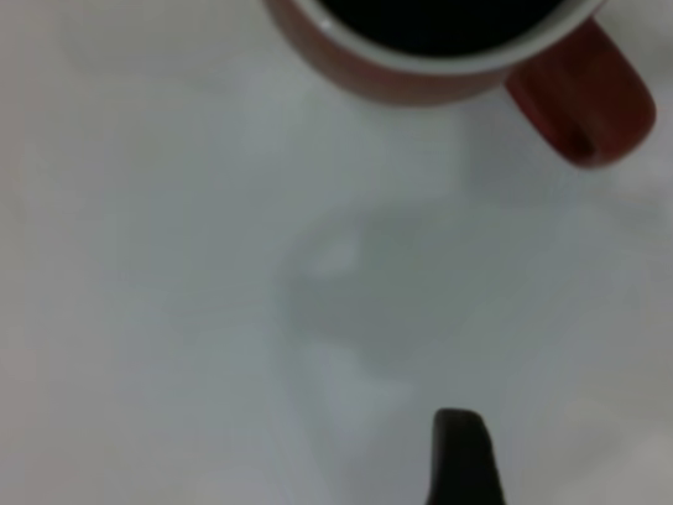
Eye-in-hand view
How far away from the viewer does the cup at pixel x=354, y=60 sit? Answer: 176 mm, roughly.
